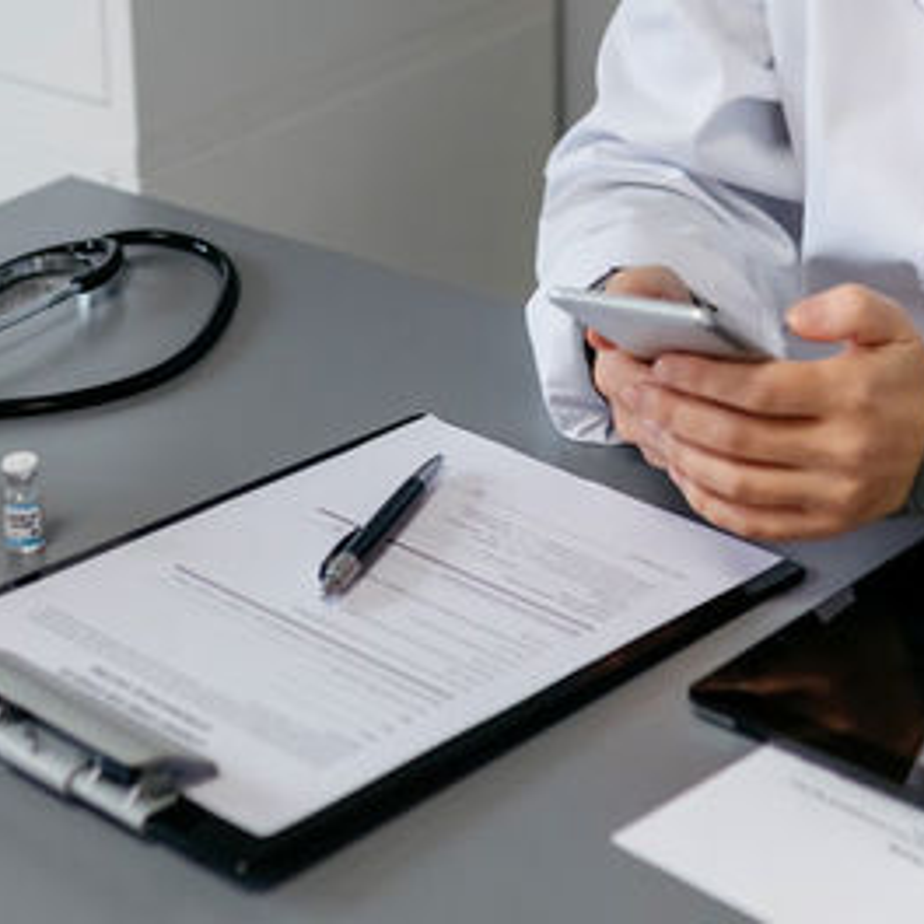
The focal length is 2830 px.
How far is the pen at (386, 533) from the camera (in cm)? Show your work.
Opposite edges: (442, 455), (320, 592)
Real size across the line of sight ~ 7.4 cm
Size in the image = sqrt((442 - 320)**2 + (592 - 455)**2) = 183 px
Depth = focal length * real size / size in the image = 2830 * 7.4 / 183 = 114.4 cm
